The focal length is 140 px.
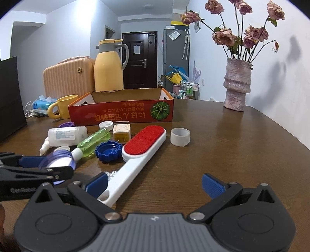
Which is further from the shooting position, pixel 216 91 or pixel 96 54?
pixel 96 54

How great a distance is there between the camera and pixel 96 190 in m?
0.10

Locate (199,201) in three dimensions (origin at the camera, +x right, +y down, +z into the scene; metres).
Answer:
(0.064, 0.089, 0.190)

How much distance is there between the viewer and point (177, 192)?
0.21 meters

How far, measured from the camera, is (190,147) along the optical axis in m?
0.32

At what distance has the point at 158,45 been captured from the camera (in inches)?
154.63

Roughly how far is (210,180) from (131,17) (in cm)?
513.2

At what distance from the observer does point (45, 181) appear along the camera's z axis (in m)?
0.11

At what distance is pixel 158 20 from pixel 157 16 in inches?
7.01

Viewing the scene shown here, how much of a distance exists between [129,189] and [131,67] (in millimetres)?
4860

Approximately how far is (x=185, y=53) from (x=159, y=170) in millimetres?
3140

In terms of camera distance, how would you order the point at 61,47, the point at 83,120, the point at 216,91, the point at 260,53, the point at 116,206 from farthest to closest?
the point at 61,47, the point at 216,91, the point at 260,53, the point at 83,120, the point at 116,206

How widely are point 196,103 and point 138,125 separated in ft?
1.25

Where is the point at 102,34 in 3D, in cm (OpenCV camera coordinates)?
(-127.5, -254.3, 259.7)

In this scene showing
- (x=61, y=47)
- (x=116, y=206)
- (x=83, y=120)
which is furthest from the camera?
(x=61, y=47)

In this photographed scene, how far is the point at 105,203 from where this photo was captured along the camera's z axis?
16.0 cm

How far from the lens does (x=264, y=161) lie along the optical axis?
262 mm

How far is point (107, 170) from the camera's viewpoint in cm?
24.9

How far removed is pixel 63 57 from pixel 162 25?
318.5 centimetres

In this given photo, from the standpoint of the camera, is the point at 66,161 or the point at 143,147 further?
the point at 143,147

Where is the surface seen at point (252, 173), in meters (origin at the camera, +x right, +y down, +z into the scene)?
(0.193, 0.066, 0.235)

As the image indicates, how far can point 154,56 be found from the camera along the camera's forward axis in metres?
4.09

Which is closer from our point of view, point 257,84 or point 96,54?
point 257,84
